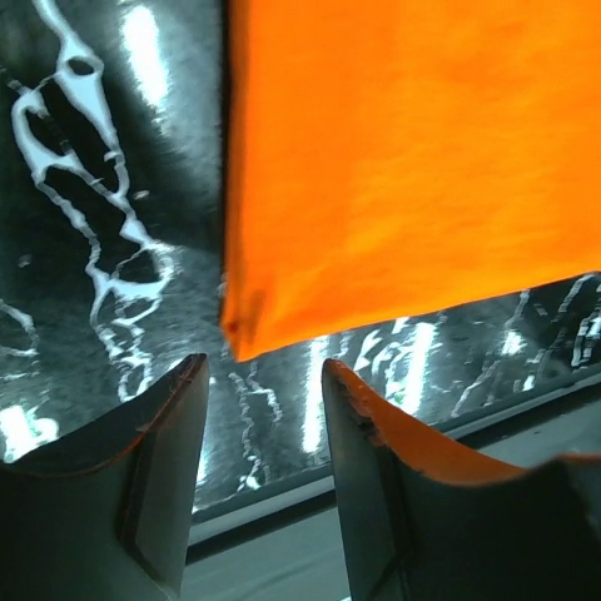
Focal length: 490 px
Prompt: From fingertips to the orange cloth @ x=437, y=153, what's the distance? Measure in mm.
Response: From the fingertips, the distance to the orange cloth comes to 100mm.

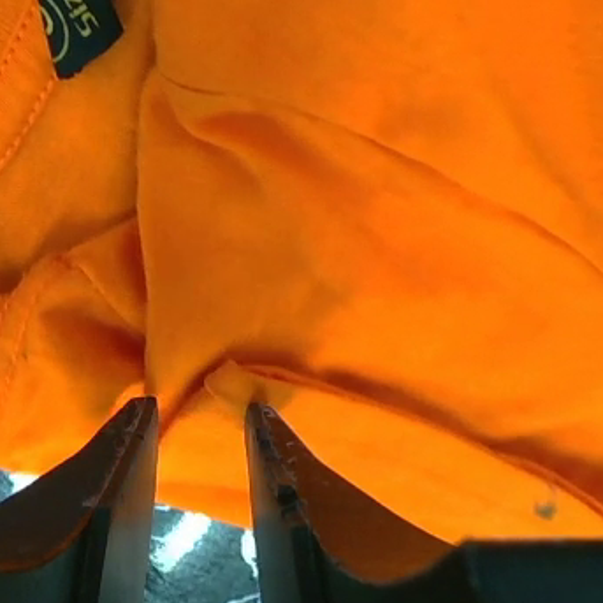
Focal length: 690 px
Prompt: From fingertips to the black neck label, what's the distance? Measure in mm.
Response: From the fingertips, the distance to the black neck label comes to 85mm.

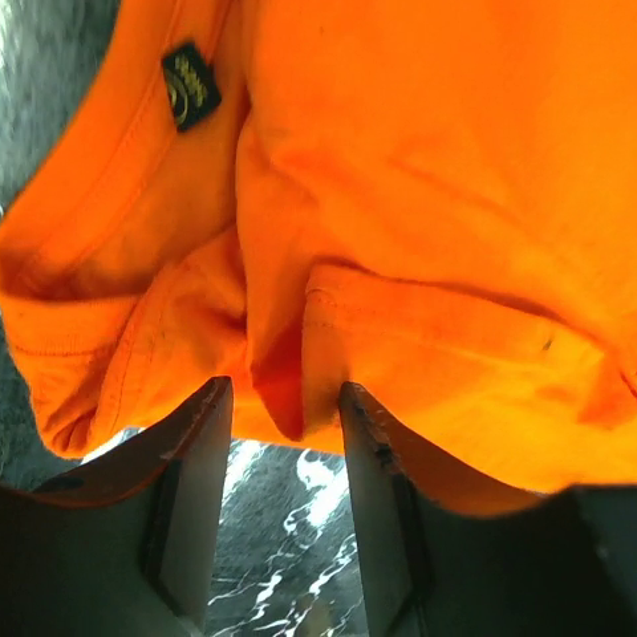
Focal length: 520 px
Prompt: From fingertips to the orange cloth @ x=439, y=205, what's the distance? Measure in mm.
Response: From the fingertips, the distance to the orange cloth comes to 69mm.

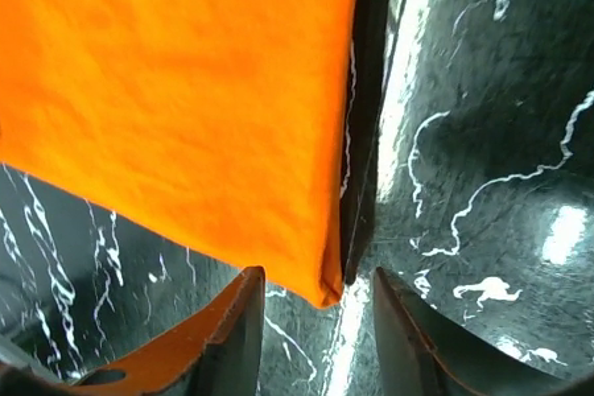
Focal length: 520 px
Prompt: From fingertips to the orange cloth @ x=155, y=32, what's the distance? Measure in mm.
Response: From the fingertips, the distance to the orange cloth comes to 111mm.

